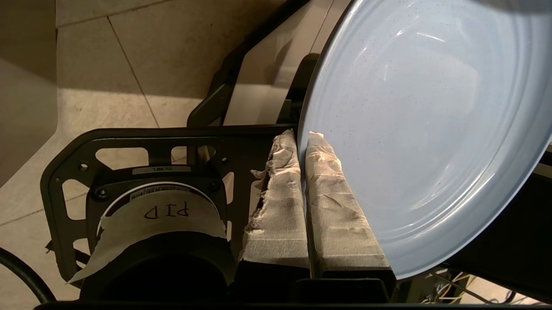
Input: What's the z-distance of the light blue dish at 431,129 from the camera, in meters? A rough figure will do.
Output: 0.19 meters
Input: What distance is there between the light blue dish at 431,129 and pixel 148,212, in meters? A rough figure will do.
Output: 0.20 meters
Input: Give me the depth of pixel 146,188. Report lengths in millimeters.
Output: 199 millimeters
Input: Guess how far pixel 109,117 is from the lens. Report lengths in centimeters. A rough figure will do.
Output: 59 centimeters
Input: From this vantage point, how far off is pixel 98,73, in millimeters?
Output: 550 millimeters
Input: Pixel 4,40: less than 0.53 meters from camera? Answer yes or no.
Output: yes
